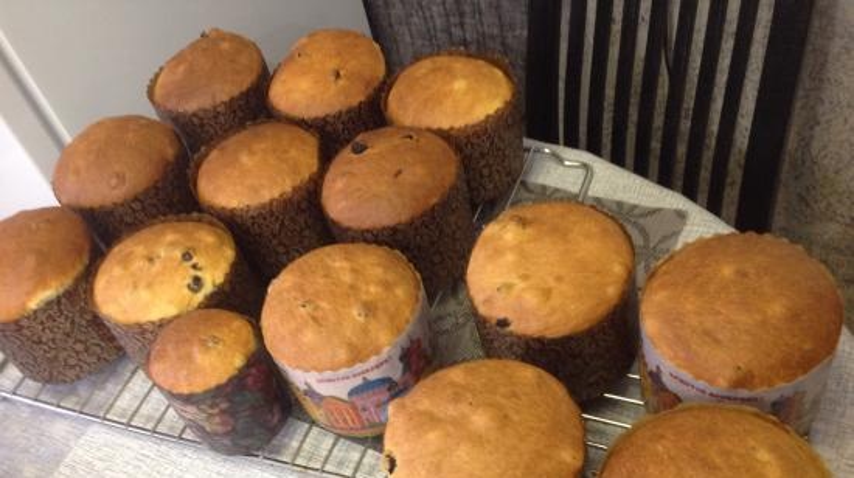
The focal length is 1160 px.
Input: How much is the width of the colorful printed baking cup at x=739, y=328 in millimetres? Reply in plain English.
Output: The colorful printed baking cup at x=739, y=328 is roughly 110 millimetres across.
